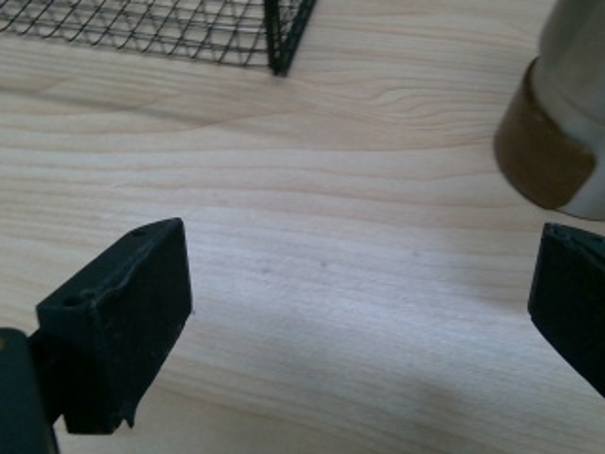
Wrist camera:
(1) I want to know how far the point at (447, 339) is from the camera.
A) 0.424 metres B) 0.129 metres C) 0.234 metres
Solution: B
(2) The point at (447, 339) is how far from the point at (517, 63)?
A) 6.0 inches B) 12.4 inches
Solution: A
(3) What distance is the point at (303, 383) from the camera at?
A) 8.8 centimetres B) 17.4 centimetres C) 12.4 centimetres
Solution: C
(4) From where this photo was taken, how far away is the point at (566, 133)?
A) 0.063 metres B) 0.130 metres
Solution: B
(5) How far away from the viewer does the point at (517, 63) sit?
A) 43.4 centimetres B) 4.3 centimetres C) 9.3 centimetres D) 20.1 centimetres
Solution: D
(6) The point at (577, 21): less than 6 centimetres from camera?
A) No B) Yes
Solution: A
